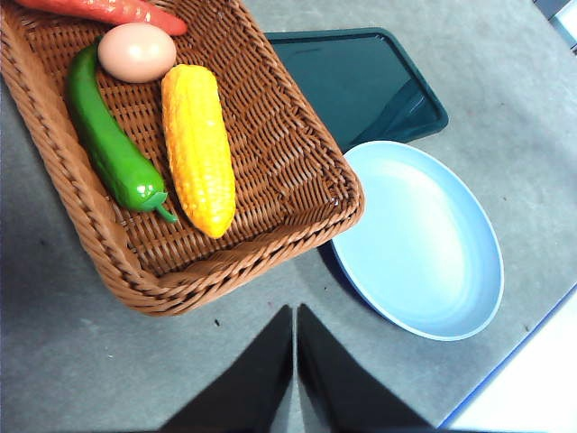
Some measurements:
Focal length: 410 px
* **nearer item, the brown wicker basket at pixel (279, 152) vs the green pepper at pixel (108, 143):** green pepper
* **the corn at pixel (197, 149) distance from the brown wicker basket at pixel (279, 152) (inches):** 3.2
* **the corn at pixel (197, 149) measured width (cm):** 4.3
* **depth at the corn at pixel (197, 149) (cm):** 28.6
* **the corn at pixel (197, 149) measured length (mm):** 134
